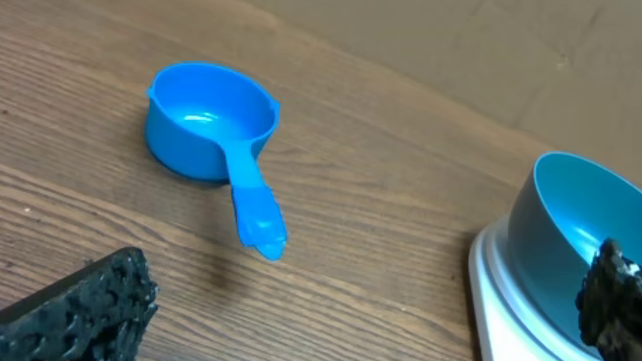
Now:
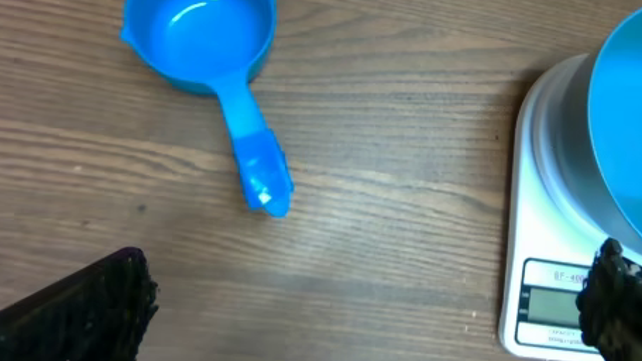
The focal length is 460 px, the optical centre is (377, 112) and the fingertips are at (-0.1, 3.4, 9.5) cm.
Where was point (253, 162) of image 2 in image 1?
[251, 207]
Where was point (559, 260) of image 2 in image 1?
out of view
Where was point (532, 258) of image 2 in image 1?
out of view
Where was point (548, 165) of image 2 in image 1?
[511, 287]
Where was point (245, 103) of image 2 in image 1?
[248, 164]
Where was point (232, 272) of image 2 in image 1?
[181, 354]
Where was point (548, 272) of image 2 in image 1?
out of view
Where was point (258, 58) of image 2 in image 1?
[262, 138]
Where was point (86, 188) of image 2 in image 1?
[29, 230]
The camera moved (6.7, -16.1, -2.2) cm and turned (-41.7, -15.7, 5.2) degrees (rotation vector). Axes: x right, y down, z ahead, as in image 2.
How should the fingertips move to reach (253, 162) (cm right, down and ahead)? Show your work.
Same point in image 1: (251, 207)
Lens distortion: small
Without the rotation = (251, 207) rotated by (41.7, 15.7, -5.2) degrees = (371, -146)
Parallax in y = -146 − 162 = -308 px
Pixels from centre = -146 − 112 = -258 px
Depth = (focal length × move down − pixels from centre × move ahead) / parallax = (460 × (-16.1) − (-258) × (-2.2)) / (-308) = (-7406 − 567.6) / (-308) = -7973.6 / (-308) = 25.9 cm
Right of the camera = (x − centre x) × depth / focal length = (253 − 377) × 25.9 / 460 = -7.0 cm
Down from the camera = (y − centre y) × depth / focal length = (162 − 112) × 25.9 / 460 = 2.8 cm
From the fingertips = (right, down, depth) − fingertips = (-7.0, 2.8, 25.9) − (-0.1, 3.4, 9.5) = (-6.9, -0.6, 16.4) cm
If I closed now, would that point be between the fingertips? no
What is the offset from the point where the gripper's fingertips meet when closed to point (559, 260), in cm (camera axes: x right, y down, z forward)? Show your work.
Same point in image 1: out of view, so can't triangulate
Depth ≈ 30.7 cm
Right of the camera ≈ 12.3 cm
Down from the camera ≈ 9.9 cm
From the fingertips = (right, down, depth) − fingertips = (12.3, 9.9, 30.7) − (-0.1, 3.4, 9.5) = (12.4, 6.5, 21.2) cm
If I closed now, would that point be between the fingertips? no
